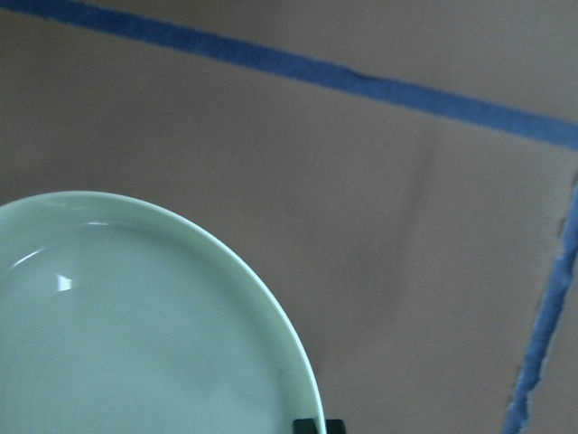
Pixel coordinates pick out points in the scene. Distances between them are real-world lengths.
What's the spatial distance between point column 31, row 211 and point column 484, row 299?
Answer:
18.9 cm
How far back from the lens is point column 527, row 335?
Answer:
17.5 cm
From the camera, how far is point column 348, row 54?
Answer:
17.8 cm
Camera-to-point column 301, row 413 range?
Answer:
16.6 cm
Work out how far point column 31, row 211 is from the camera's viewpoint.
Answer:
16.6 cm
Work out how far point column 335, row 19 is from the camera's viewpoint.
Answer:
17.8 cm
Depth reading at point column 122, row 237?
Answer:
17.3 cm
